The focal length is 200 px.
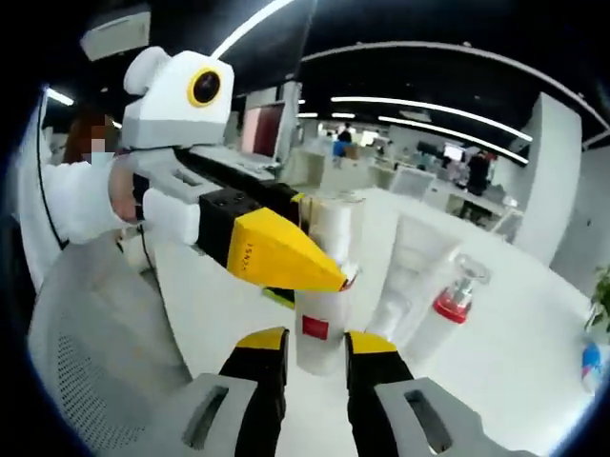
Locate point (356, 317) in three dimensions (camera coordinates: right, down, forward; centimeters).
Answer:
(6.1, 12.4, 29.2)

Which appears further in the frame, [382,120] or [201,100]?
[382,120]

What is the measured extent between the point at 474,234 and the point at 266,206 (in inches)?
37.34

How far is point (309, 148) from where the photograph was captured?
3372 millimetres

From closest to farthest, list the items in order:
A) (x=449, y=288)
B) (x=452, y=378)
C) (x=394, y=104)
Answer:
(x=449, y=288), (x=452, y=378), (x=394, y=104)

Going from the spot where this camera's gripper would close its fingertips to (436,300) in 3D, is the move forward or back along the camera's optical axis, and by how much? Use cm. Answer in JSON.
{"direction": "forward", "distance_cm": 3.1}

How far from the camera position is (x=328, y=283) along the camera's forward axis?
3.10 inches

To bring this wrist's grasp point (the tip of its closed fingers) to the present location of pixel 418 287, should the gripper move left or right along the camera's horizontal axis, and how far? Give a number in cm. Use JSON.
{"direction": "right", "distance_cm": 8.0}

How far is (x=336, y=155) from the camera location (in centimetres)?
283.1

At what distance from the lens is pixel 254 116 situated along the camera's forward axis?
0.749 metres

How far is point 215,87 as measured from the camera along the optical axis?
8.9 centimetres

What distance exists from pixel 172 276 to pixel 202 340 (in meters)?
0.169

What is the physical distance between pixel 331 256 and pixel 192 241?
0.198 ft

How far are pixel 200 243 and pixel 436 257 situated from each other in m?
0.167

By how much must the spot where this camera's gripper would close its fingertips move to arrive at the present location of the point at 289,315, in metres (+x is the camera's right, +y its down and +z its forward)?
(-0.053, 0.061, 0.155)

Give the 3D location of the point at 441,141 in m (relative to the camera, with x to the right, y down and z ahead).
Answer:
(2.774, -2.156, 3.503)

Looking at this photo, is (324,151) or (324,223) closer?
(324,223)

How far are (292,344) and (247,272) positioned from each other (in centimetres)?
20.6

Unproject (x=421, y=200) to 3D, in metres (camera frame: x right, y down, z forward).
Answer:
(1.085, -0.389, 1.879)

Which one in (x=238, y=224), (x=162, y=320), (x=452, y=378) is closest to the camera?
(x=238, y=224)

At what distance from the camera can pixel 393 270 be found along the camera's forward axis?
17.6 centimetres

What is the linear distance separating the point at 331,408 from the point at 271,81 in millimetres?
796

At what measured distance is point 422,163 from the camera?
3.715 m

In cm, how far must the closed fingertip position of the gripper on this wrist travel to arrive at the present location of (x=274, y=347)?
5.5

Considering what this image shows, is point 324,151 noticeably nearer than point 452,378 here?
No

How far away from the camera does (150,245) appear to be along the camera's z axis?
381mm

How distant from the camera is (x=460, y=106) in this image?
267.1 cm
